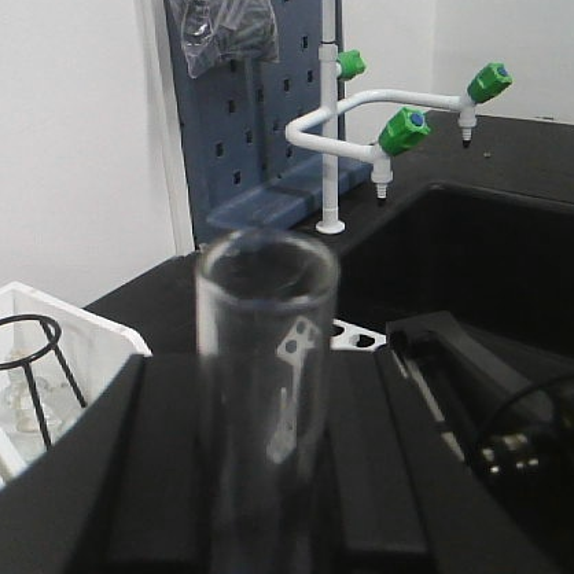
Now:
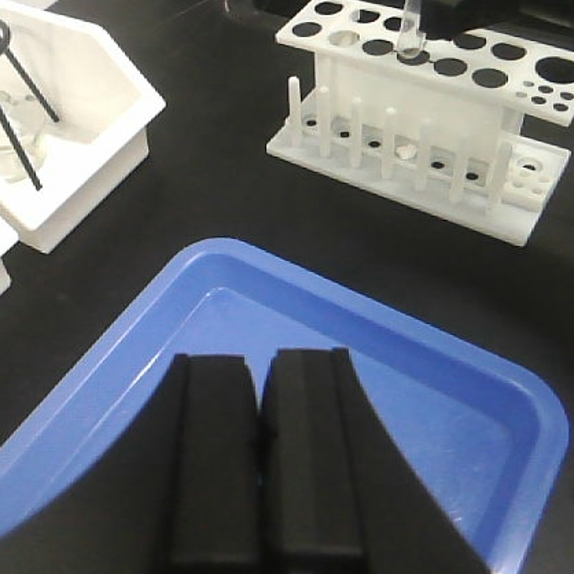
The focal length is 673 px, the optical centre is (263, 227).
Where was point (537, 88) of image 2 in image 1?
hidden
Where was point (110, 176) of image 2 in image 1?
hidden
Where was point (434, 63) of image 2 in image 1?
hidden
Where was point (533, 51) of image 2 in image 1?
hidden
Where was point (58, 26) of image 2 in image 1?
[101, 327]
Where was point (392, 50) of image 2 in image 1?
hidden
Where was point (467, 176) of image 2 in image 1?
hidden
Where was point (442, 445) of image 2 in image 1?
out of view
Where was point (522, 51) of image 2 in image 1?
hidden
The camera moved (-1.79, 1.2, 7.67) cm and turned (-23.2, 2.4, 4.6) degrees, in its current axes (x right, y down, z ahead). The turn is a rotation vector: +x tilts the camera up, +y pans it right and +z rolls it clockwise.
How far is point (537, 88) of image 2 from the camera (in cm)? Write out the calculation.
Match in image 1: hidden, so can't triangulate
Depth by eye: about 44.1 cm
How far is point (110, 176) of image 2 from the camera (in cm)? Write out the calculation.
Match in image 1: hidden, so can't triangulate
Depth by eye: about 54.0 cm
